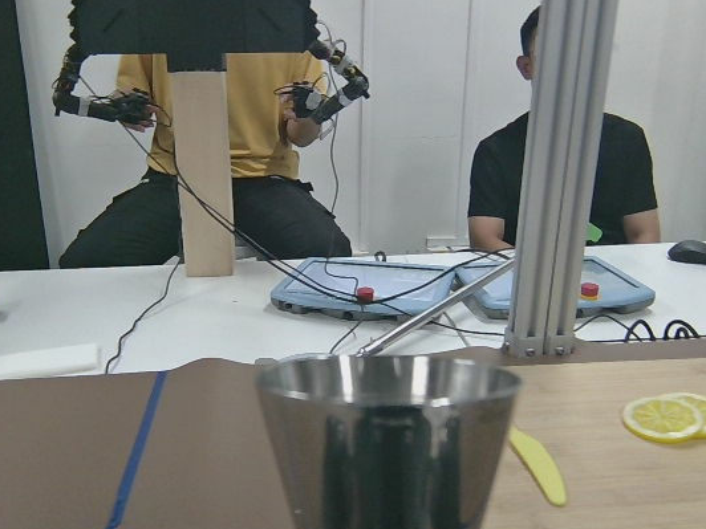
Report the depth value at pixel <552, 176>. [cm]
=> ~59.9 centimetres
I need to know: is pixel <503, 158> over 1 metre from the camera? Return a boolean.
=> true
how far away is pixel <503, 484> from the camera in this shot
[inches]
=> ~17.3 inches
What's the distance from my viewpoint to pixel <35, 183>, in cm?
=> ~219.5 centimetres
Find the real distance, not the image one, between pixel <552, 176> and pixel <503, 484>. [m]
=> ~0.300 metres
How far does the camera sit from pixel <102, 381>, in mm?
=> ~613 millimetres
